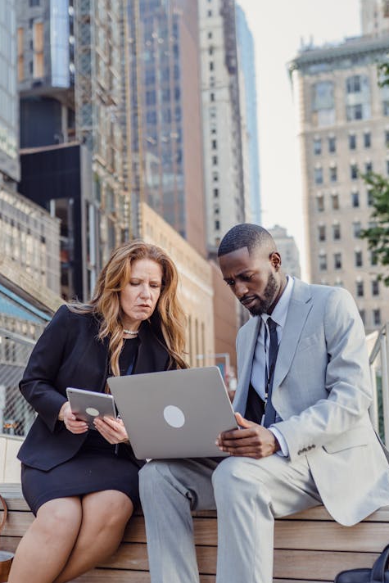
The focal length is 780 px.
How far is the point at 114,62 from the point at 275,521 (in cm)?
7315

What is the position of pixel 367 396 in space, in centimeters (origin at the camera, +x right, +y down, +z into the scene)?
(57, 35, 258)

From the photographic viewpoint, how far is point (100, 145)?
64.4 metres

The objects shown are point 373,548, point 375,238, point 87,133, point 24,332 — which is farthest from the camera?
point 87,133

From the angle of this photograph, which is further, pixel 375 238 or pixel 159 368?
pixel 375 238

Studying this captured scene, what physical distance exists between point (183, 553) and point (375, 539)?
2.10ft

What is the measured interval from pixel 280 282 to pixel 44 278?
52.2m

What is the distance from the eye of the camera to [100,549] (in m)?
2.69

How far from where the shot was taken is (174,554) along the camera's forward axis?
8.18ft

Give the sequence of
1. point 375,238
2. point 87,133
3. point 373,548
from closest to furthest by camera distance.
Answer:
point 373,548 → point 375,238 → point 87,133

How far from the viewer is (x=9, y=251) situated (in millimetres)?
49367

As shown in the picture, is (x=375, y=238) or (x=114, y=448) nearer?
(x=114, y=448)

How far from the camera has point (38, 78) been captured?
65.6 meters

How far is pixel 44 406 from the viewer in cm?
287

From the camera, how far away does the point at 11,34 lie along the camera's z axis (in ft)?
185

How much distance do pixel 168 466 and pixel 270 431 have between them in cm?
41

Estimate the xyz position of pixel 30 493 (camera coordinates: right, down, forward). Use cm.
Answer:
(-59, 73, 276)

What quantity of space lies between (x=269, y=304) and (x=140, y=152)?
78838mm

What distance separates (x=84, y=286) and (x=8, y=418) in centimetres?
5162

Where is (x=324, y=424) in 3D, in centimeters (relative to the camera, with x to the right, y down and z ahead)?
(42, 43, 249)

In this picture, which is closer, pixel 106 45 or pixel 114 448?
pixel 114 448

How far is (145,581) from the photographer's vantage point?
277cm

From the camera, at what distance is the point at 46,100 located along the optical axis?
67025 millimetres
